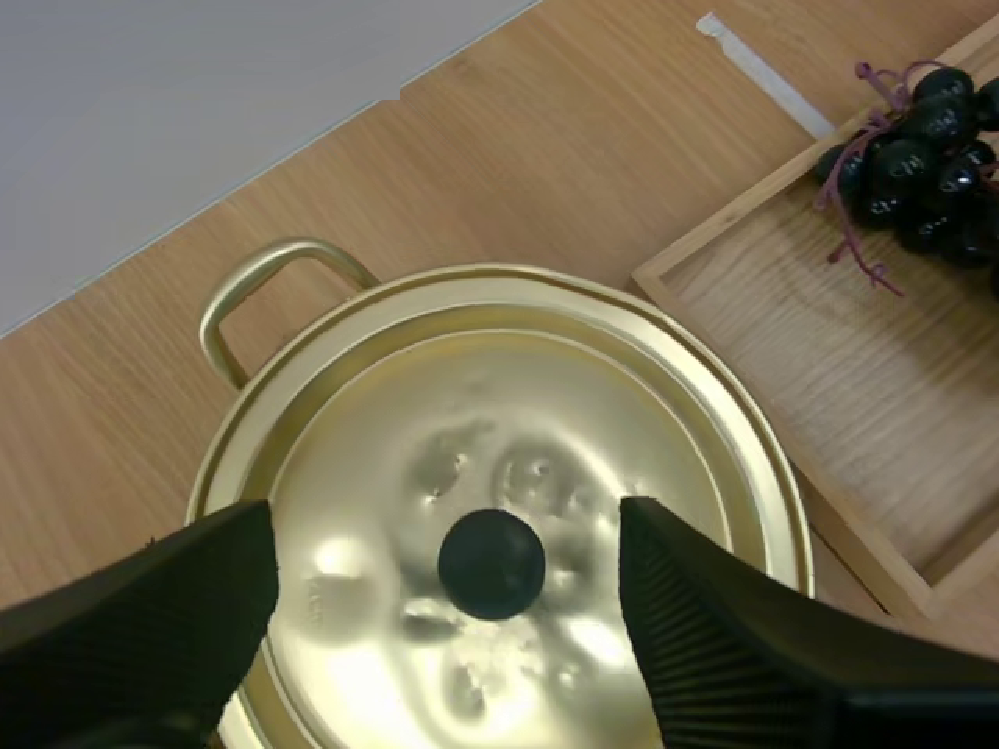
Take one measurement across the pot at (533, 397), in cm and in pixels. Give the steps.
True span ≈ 16.5 cm
Edges: (194, 493), (796, 493)
Span in pixels = 796 − 194 = 602 px
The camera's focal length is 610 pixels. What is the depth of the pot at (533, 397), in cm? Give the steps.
Depth = focal length × true span / span in pixels = 610 × 16.5 / 602 = 16.7 cm
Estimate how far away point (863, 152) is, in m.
0.230
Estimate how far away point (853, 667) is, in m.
0.053
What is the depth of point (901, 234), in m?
0.247
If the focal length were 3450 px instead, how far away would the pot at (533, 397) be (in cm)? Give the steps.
Depth = focal length × true span / span in pixels = 3450 × 16.5 / 602 = 94.6 cm
